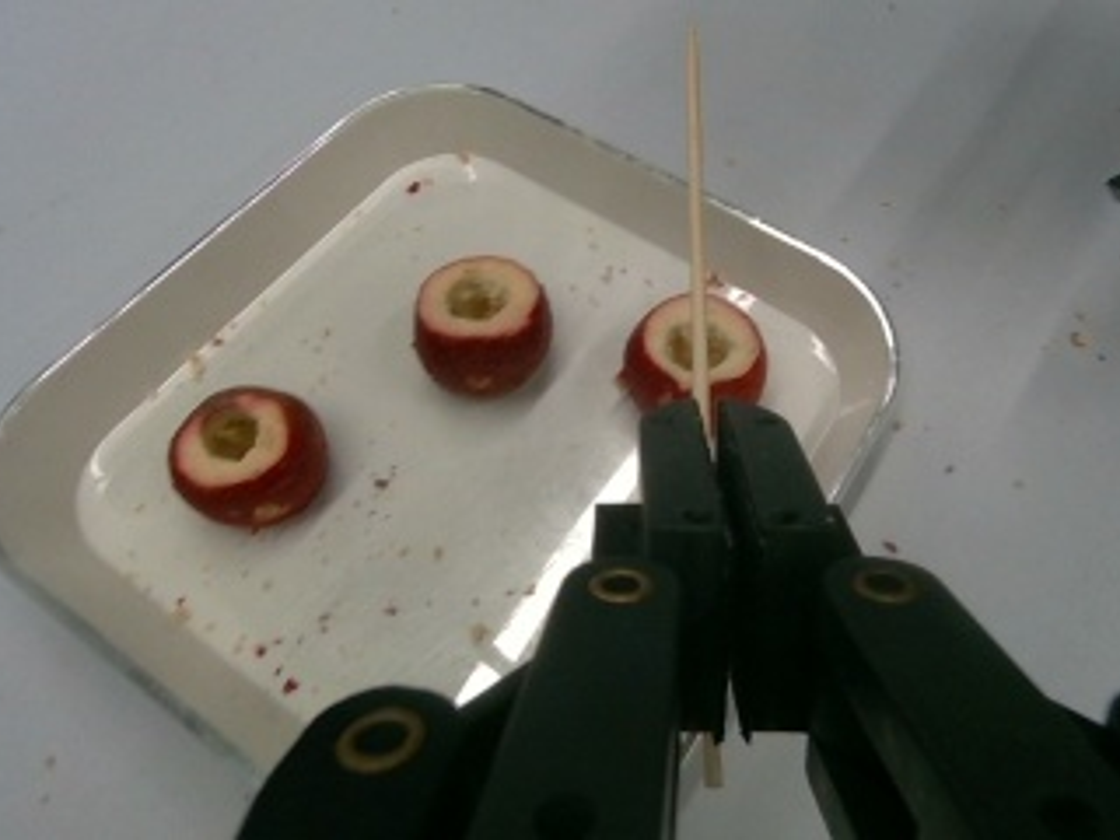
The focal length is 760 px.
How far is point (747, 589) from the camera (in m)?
0.07
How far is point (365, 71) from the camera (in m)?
0.23
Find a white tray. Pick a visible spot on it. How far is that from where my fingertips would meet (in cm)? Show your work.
Where the fingertips would meet: at (695, 470), depth ≈ 11.4 cm
White tray: at (397, 586), depth ≈ 15.4 cm
Ahead = object depth - fingertip depth = 15.4 - 11.4 = 4.0 cm
Right of the fingertips ≈ -5.7 cm
Down from the fingertips ≈ 2.6 cm
Total distance = √(ahead² + right² + down²) = √(4.0² + (-5.7)² + 2.6²) = 7.4 cm
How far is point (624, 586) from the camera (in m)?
0.07
